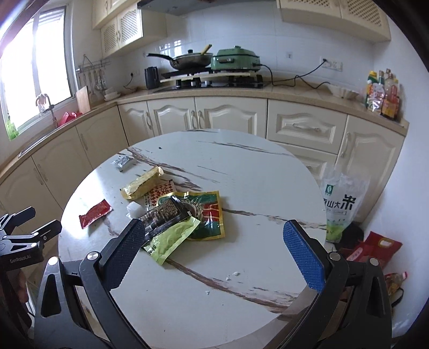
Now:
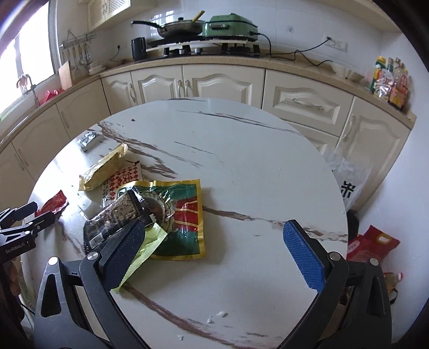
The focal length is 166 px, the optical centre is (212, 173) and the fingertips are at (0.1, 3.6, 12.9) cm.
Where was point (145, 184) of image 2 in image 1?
[180, 194]
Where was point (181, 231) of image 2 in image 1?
[207, 222]
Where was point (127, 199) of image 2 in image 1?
[170, 202]
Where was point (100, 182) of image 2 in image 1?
[142, 194]
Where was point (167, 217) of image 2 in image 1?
[198, 214]
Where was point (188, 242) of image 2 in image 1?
[212, 228]
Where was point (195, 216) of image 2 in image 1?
[217, 212]
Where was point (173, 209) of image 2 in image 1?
[202, 209]
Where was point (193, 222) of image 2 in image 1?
[216, 215]
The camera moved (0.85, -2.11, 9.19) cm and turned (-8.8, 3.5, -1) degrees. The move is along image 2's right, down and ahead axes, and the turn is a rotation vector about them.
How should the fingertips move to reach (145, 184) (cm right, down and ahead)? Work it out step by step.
Match in image 1: (180, 194)
Lens distortion: too large to triangulate
Depth ≈ 18.8 cm
Right of the camera ≈ -8.0 cm
Down from the camera ≈ 1.4 cm
Offset = (right, down, depth) − fingertips = (-8.0, 1.4, 18.8) − (0.1, 3.6, 12.9) = (-8.1, -2.2, 5.9) cm
Is that point where the fingertips would close? no
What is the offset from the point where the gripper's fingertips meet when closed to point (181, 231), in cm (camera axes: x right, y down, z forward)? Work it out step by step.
Match in image 1: (207, 222)
Lens distortion: small
With the camera's turn undone = (207, 222) rotated by (8.8, -3.5, 1) degrees = (197, 195)
Disparity in y = 195 − 231 = -36 px
Pixels from centre = 195 − 173 = 22 px
Depth = (focal length × move down − pixels from centre × move ahead) ÷ disparity = (166 × (-2.11) − 22 × 9.19) ÷ (-36) = (-350.26 − 202.18) ÷ (-36) = -552.44 ÷ (-36) = 15.3 cm
Right of the camera ≈ -3.1 cm
Down from the camera ≈ 5.7 cm
Offset = (right, down, depth) − fingertips = (-3.1, 5.7, 15.3) − (0.1, 3.6, 12.9) = (-3.2, 2.1, 2.4) cm
Is that point where the fingertips would close? no
